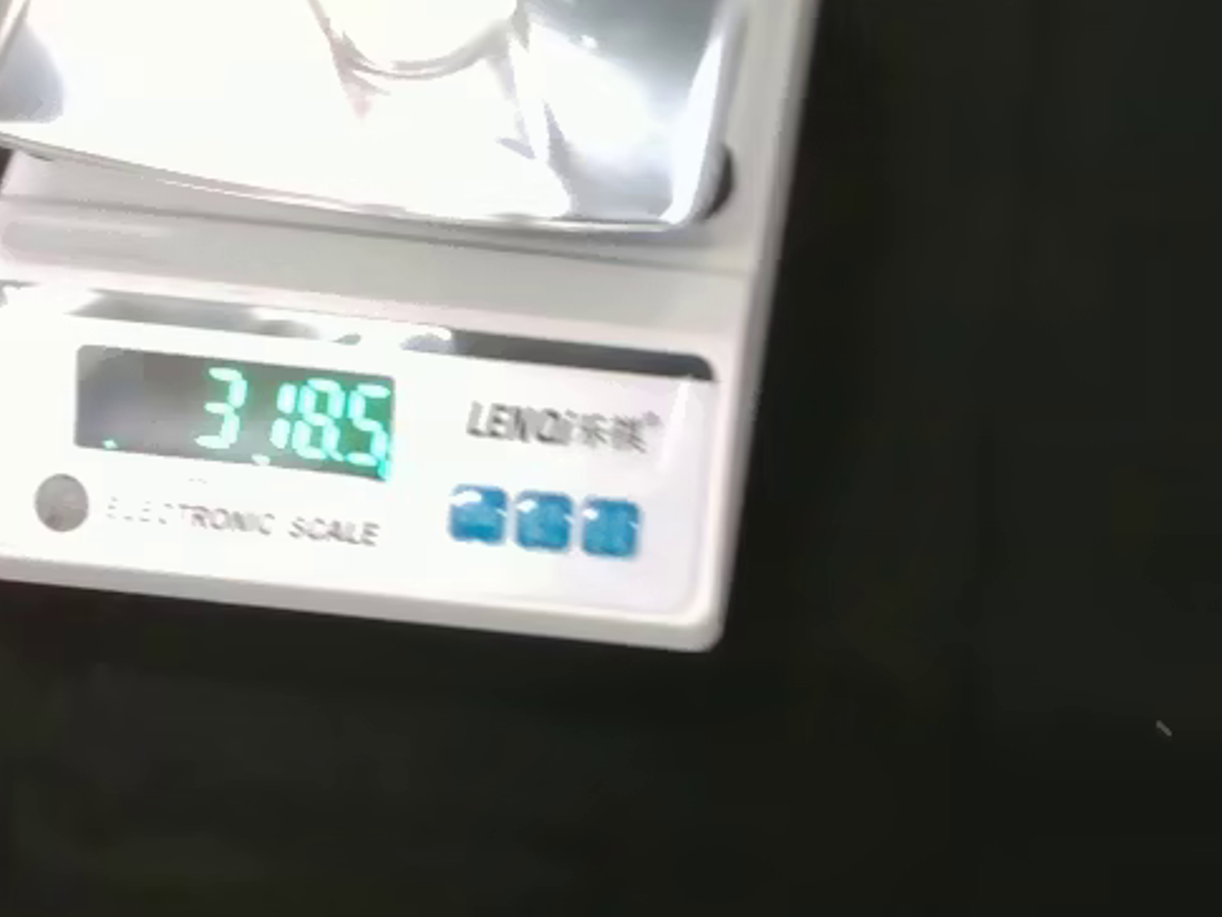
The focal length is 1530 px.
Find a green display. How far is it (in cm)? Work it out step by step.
Location: (165, 404)
Opposite edges: (79, 395), (392, 429)
Span in pixels = √((392 - 79)² + (429 - 395)²) = 315 px
Real span ≈ 7.6 cm
Distance = focal length × real span / span in pixels = 1530 × 7.6 / 315 = 36.9 cm
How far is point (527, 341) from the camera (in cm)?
36.7
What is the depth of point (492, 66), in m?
0.378
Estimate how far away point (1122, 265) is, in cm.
43.1
